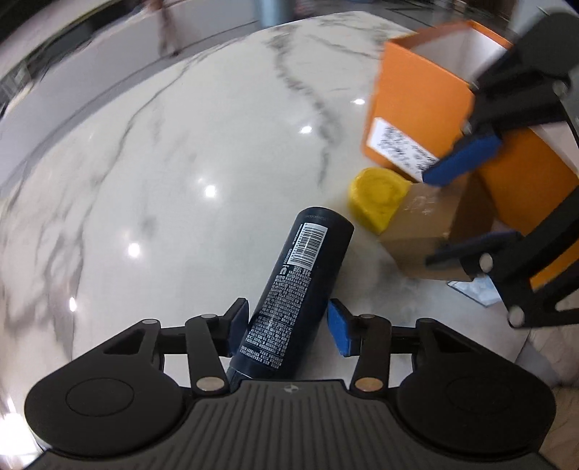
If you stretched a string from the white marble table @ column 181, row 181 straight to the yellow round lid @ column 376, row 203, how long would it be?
Close to 17.5 centimetres.

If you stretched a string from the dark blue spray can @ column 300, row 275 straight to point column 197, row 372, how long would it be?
Close to 9.1 centimetres.

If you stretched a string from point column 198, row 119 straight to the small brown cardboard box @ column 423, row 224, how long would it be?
Close to 26.1 centimetres.

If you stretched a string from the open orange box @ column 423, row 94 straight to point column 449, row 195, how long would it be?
Close to 7.0 centimetres.

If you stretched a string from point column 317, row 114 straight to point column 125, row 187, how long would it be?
Close to 22.0 centimetres.

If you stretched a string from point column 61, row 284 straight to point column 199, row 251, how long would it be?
Close to 15.9 centimetres.

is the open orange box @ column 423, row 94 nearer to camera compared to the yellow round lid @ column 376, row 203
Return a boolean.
true

